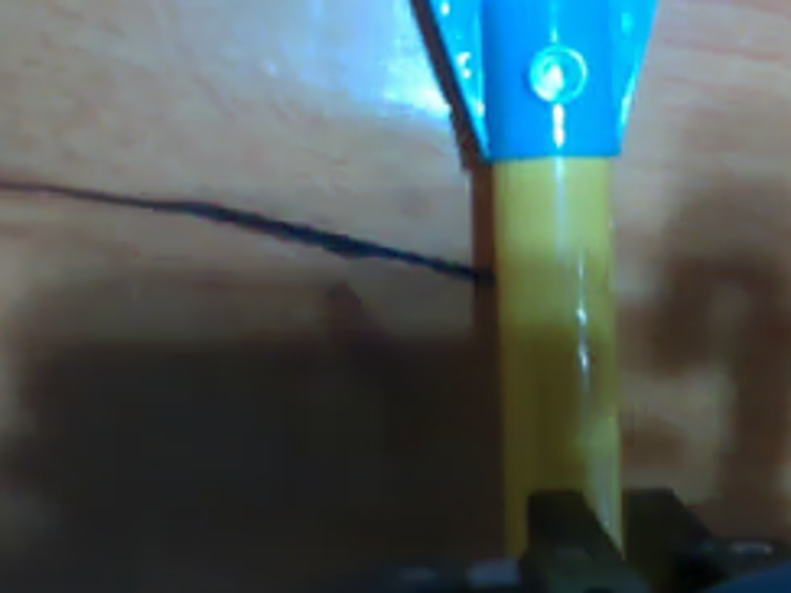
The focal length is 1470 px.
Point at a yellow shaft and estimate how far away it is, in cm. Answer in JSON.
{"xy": [555, 226], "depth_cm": 22.9}
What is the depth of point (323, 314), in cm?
25.4
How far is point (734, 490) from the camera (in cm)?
25.9
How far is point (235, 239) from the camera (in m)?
0.25
